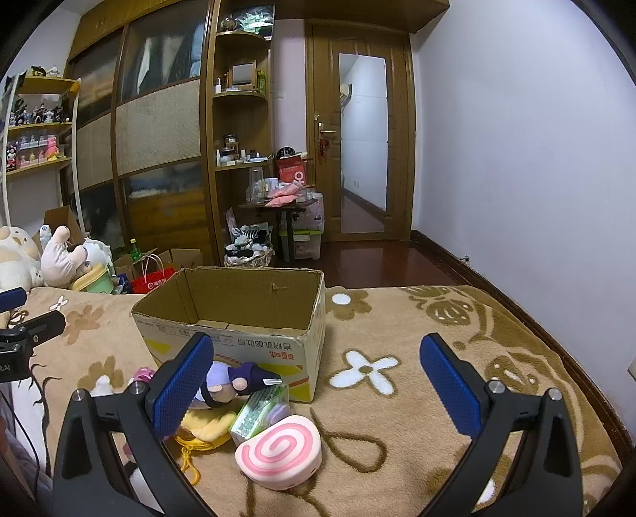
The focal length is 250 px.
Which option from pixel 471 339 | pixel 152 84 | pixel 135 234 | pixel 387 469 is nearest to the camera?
pixel 387 469

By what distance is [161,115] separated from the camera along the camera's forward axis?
1.026 m

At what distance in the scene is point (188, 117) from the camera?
106.4 centimetres

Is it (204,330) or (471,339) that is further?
(471,339)

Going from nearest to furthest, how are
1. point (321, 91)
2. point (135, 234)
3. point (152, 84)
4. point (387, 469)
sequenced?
point (387, 469)
point (152, 84)
point (135, 234)
point (321, 91)

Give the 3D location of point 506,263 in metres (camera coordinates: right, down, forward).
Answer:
(1.030, -0.003, 1.039)

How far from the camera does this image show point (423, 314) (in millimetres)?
408

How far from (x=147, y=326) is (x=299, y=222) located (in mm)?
1358

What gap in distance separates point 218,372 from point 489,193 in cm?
151.8

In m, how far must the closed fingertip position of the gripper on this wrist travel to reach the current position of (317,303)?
0.149

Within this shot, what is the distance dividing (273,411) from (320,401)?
0.279 feet

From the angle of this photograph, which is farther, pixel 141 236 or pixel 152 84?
pixel 141 236

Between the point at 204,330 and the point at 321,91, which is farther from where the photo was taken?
the point at 321,91

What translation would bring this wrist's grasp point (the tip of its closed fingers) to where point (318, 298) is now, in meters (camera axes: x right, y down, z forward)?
(0.001, 0.004, 0.156)

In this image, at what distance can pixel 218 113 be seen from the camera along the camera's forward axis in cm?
115.4

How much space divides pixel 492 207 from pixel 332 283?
1.082 meters

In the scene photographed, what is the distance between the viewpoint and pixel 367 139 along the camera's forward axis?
1816 millimetres

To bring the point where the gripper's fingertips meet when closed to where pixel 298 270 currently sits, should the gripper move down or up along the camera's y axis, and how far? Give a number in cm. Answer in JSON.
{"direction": "up", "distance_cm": 2.7}

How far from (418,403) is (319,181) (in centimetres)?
183.6

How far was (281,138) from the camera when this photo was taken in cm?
170.3

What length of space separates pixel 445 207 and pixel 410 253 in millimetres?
489

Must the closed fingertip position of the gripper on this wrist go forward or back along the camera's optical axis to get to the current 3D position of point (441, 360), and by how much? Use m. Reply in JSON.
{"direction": "back", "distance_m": 0.048}

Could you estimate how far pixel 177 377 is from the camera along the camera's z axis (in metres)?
0.069

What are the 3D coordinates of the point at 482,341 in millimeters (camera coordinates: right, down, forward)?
(268, 124, 315)

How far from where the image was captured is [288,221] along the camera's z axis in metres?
1.353

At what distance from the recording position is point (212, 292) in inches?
15.25

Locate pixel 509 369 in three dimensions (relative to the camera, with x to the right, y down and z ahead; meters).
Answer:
(0.282, 0.154, 0.250)
